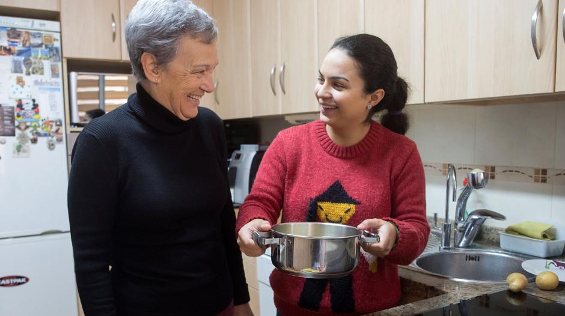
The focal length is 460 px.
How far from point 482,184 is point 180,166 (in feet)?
3.34

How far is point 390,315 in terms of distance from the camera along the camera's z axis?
3.12ft

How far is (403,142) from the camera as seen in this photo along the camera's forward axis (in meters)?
1.09

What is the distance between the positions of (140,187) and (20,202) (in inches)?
61.4

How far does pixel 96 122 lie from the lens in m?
1.01

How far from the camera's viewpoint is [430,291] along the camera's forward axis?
1212mm

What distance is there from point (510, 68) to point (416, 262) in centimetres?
68

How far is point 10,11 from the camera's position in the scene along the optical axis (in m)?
2.34

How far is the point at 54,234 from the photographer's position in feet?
7.64

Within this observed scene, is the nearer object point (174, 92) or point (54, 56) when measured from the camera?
point (174, 92)

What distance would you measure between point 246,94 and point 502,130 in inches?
51.8

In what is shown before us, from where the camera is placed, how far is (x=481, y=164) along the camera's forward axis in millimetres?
1693

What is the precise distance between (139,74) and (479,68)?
0.91 meters

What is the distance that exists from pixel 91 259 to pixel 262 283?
112 cm

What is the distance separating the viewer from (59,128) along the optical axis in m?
2.33

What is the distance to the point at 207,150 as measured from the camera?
3.83ft

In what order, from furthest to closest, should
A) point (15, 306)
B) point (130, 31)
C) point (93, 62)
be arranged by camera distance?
point (93, 62) → point (15, 306) → point (130, 31)

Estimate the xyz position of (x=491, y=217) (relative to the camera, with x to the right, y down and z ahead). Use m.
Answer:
(0.71, 0.20, 1.57)

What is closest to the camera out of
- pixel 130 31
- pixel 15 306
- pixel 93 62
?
pixel 130 31

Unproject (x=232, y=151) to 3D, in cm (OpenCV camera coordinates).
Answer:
(-31, -4, 292)

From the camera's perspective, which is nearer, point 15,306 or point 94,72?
point 15,306

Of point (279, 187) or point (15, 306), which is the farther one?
point (15, 306)

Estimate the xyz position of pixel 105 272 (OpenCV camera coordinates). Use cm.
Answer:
(-38, 24, 98)
